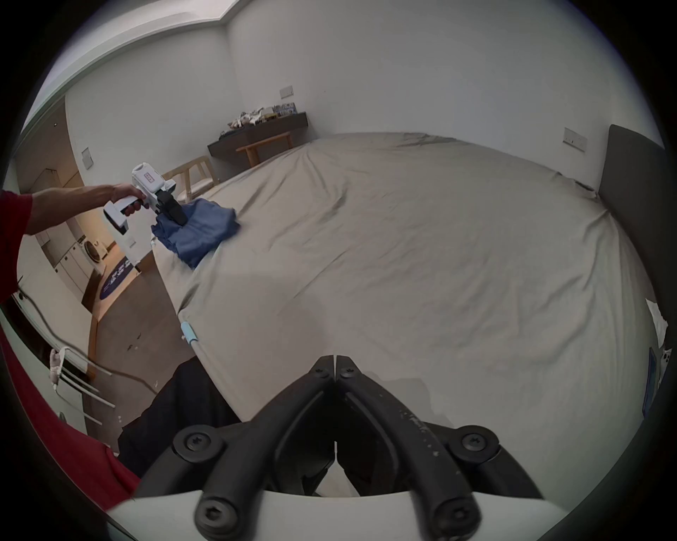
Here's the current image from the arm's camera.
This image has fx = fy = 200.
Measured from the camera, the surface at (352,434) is 0.072 meters away.
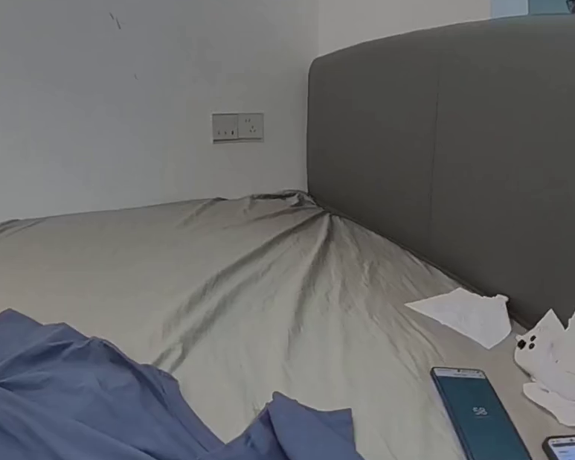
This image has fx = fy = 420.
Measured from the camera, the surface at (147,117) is 1.359 meters away.
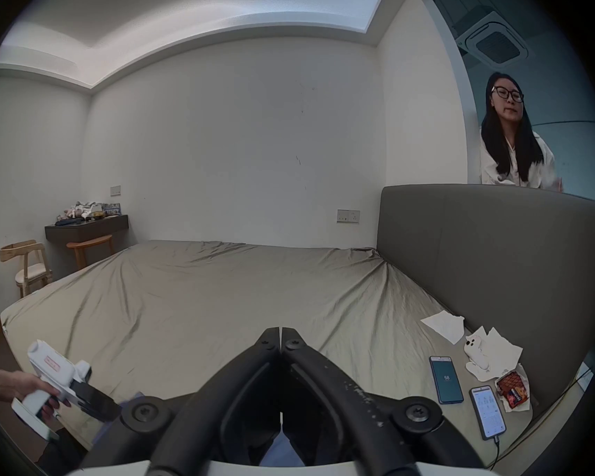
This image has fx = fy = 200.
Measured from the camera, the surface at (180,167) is 1.353 meters away.
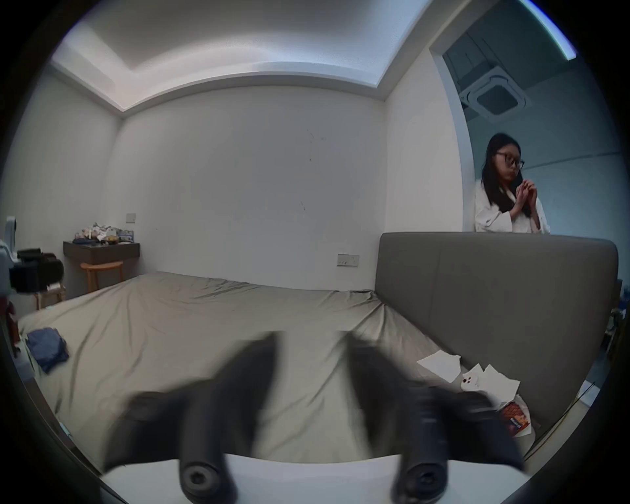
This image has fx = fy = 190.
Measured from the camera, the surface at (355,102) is 1.363 meters away.
